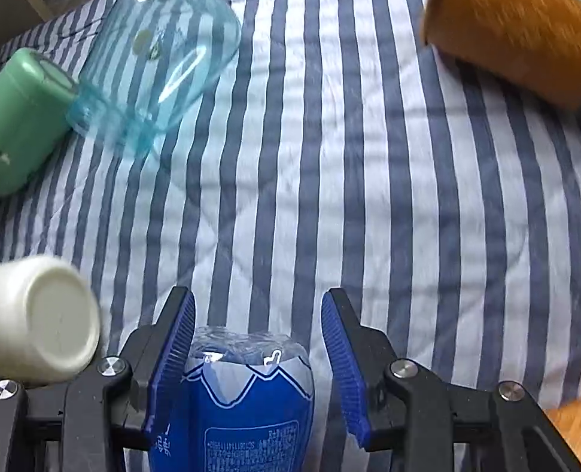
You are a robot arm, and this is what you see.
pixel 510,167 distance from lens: 6 in
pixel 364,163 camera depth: 7 in
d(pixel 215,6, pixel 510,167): 7 in
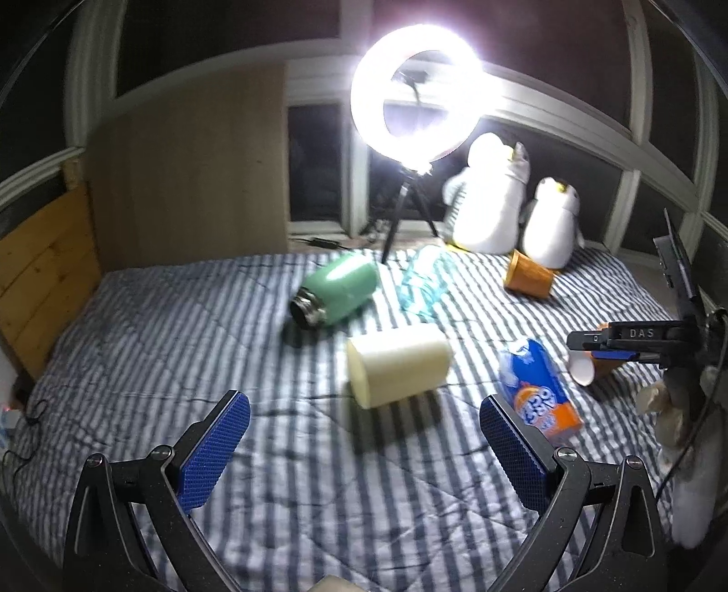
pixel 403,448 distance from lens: 10 in
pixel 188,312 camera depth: 16 in
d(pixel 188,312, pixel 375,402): 14 in
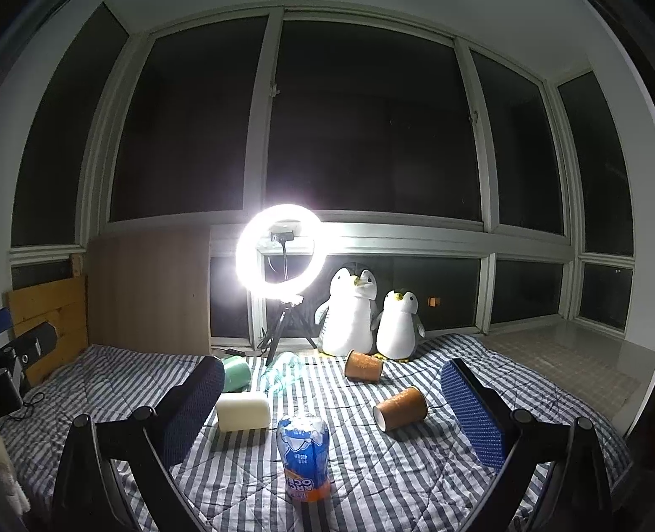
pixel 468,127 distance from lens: 36 in
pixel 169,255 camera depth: 29 in
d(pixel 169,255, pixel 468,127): 51 in
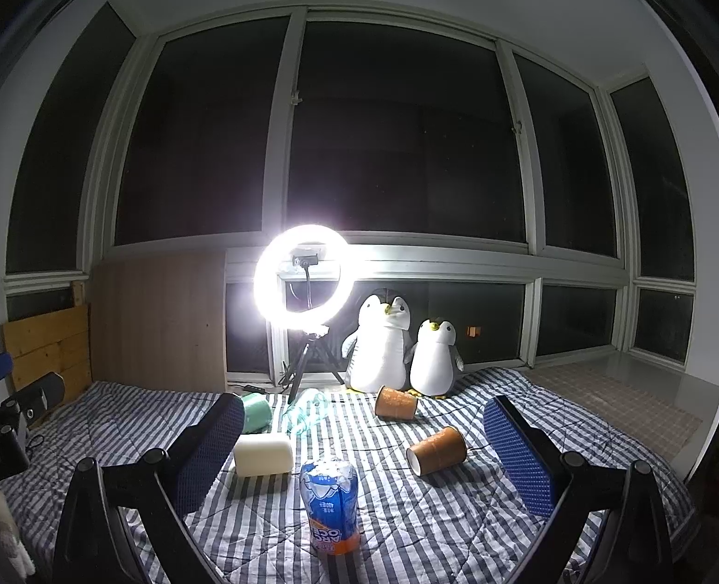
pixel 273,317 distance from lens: 27 in
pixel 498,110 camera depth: 36 in
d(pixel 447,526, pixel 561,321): 41 in
